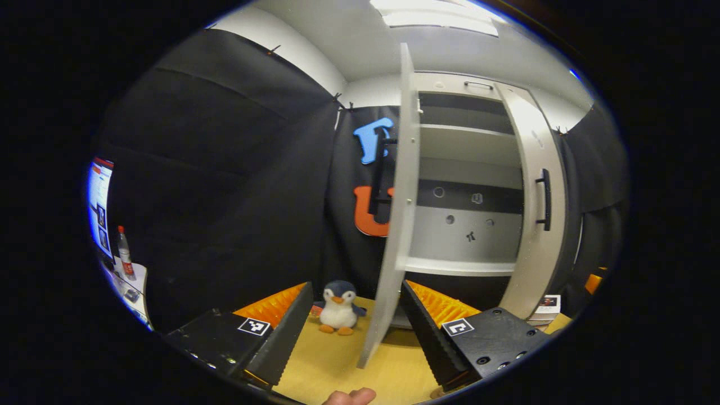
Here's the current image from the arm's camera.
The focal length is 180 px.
- Okay, the spot at pixel (381,102) versus the spot at pixel (242,181): which one's closer to the camera?
(A) the spot at pixel (381,102) (B) the spot at pixel (242,181)
- B
- what is distance of the spot at pixel (363,302) to the camera
(A) 57.8 centimeters (B) 81.6 centimeters (C) 40.9 centimeters
- B
- Let me know the depth of the spot at pixel (332,299).
(A) 25.7 centimeters (B) 12.7 centimeters (C) 52.2 centimeters
- C
